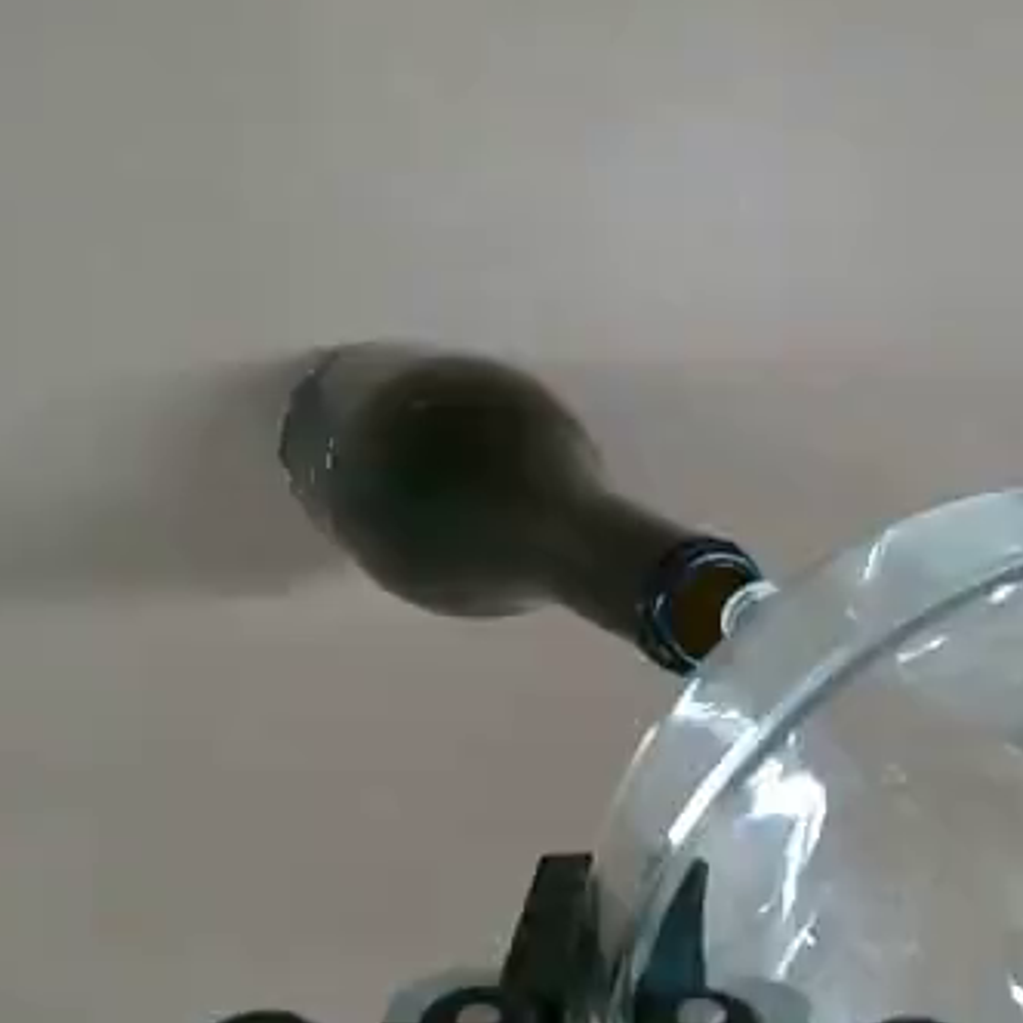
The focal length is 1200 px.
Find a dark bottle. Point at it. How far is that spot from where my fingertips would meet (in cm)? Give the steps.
Where the fingertips would meet: pixel (626, 922), depth ≈ 15.6 cm
Dark bottle: pixel (442, 463), depth ≈ 34.5 cm
Forward = object depth − fingertip depth = 34.5 − 15.6 = 18.9 cm
Right of the fingertips ≈ -6.3 cm
Down from the fingertips ≈ -7.1 cm
Distance = √(forward² + right² + down²) = √(18.9² + (-6.3)² + (-7.1)²) = 21.1 cm
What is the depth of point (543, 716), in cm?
55.7
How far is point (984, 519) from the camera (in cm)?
14.4
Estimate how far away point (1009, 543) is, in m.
0.138
